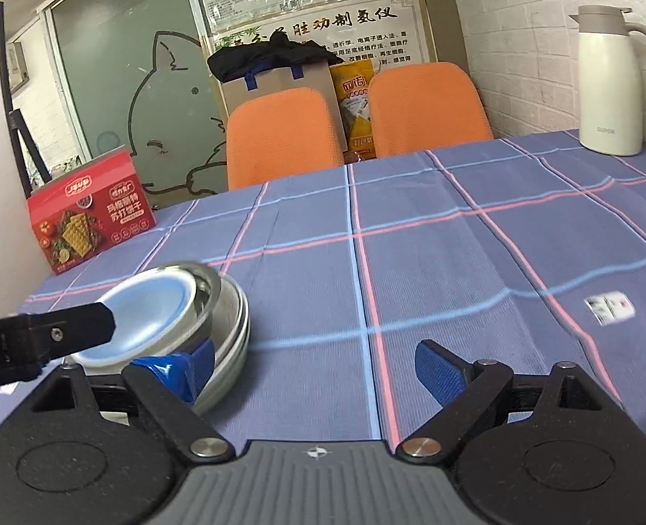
depth from camera for the blue bowl at (150, 311)
Tell me briefly.
=> Close to 11.2 inches.
depth from camera for the point at (244, 9)
Tell me briefly.
=> Close to 48.7 inches.
depth from camera for the point at (324, 110)
Tell me briefly.
=> Close to 39.3 inches.
